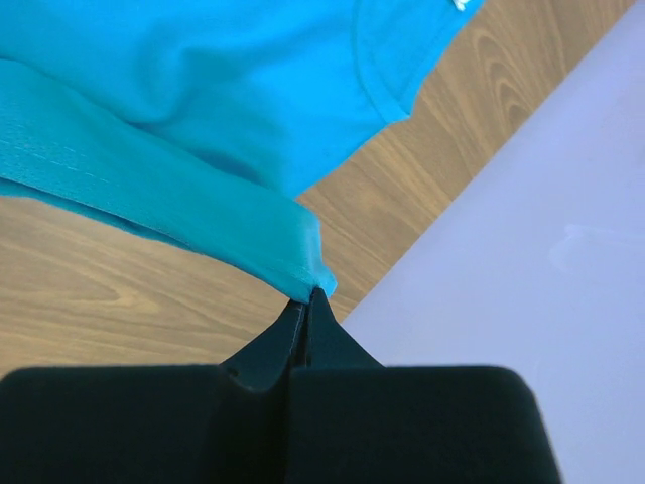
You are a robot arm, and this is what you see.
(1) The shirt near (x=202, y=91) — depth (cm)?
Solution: Depth: 21.0 cm.
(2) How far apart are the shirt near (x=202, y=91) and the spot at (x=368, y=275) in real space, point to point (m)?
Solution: I get 0.217 m.
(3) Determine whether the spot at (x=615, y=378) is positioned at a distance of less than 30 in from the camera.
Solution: yes
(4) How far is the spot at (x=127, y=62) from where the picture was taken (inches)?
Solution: Depth: 7.4 in.
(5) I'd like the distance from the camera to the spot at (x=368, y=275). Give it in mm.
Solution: Roughly 364 mm.
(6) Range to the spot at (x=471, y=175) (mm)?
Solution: It's roughly 356 mm from the lens.
